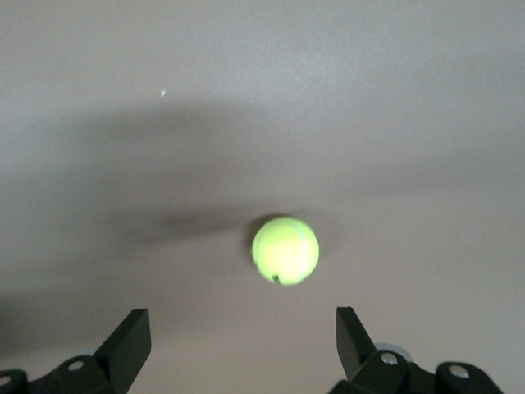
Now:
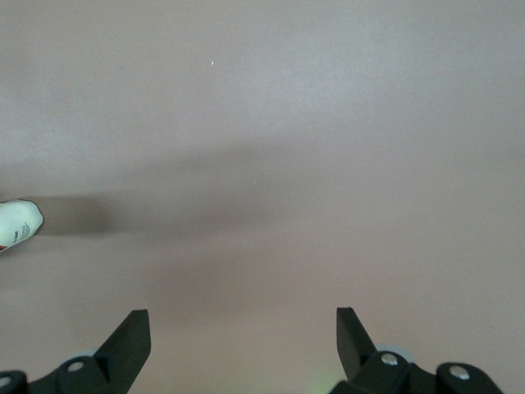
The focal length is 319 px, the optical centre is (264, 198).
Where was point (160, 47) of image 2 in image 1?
[64, 58]
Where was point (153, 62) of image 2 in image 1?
[53, 85]
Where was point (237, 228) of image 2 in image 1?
[195, 340]
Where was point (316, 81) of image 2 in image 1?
[327, 133]
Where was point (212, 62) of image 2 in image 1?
[159, 92]
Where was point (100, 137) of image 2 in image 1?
out of view
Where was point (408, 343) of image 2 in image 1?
out of view
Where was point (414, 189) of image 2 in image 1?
[450, 286]
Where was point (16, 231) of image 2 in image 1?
out of view
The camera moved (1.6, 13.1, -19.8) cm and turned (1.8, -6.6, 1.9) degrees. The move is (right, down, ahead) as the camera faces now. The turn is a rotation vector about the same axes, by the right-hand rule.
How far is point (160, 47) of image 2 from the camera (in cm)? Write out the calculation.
Same point in image 1: (64, 58)
Lens distortion: small
Corrected for the turn = (64, 58) rotated by (-1.8, 6.6, -1.9) degrees = (110, 84)
Disparity in x = 110 − 160 = -50 px
Pixels from centre = 110 − 264 = -154 px
Depth = (focal length × move right − pixels from centre × move ahead) ÷ disparity = (319 × 1.6 − (-154) × (-19.8)) ÷ (-50) = (510.4 − 3049.2) ÷ (-50) = -2538.8 ÷ (-50) = 50.8 cm
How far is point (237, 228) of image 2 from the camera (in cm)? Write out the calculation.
Same point in image 1: (195, 340)
Lens distortion: small
Corrected for the turn = (195, 340) rotated by (-1.8, 6.6, -1.9) degrees = (237, 351)
Disparity in y = 351 − 228 = 123 px
Pixels from centre = 351 − 198 = 153 px
Depth = (focal length × move down − pixels from centre × move ahead) ÷ disparity = (319 × 13.1 − 153 × (-19.8)) ÷ 123 = (4178.9 − (-3029.4)) ÷ 123 = 7208.3 ÷ 123 = 58.6 cm
